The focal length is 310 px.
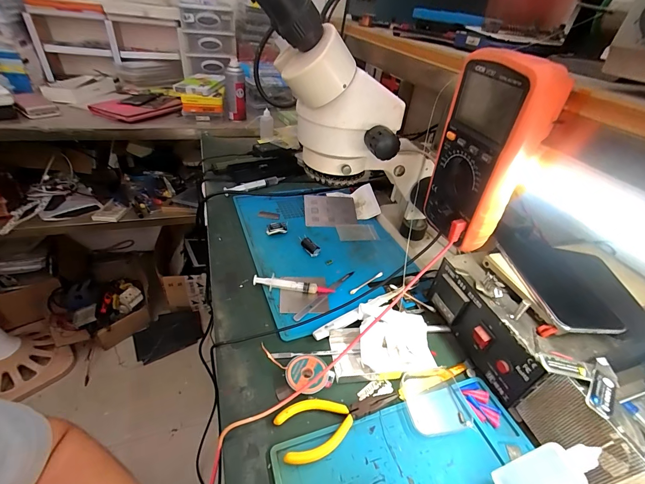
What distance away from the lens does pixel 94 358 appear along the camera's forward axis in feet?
3.563

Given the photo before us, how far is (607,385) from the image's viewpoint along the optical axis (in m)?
0.275

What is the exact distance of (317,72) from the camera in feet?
1.021

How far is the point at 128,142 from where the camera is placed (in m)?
1.137

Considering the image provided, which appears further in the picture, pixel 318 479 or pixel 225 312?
pixel 225 312

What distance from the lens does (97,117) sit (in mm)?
800

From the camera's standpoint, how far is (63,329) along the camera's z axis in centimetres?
104.7

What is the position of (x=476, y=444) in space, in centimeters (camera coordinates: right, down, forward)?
(15.2, 19.9, 30.8)

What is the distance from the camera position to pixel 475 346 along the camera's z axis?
0.368m

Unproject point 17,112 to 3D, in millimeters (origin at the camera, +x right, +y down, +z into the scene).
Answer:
(-726, -307, 742)

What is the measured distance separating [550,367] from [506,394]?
0.071 m

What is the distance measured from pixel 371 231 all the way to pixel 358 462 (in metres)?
0.371

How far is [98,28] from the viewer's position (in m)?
0.908

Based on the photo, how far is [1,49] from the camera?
82.9 centimetres

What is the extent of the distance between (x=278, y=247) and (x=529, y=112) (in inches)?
14.83

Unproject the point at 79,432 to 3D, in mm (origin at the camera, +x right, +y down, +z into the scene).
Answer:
(-249, 195, 319)

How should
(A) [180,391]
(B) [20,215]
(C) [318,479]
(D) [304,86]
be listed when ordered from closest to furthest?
(C) [318,479]
(D) [304,86]
(B) [20,215]
(A) [180,391]

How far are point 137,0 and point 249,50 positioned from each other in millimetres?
337

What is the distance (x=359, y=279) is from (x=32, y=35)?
1.210m

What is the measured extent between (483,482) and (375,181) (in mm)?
576

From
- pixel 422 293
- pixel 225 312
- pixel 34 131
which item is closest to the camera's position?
pixel 225 312

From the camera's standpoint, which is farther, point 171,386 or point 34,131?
point 171,386

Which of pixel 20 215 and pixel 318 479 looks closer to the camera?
pixel 318 479
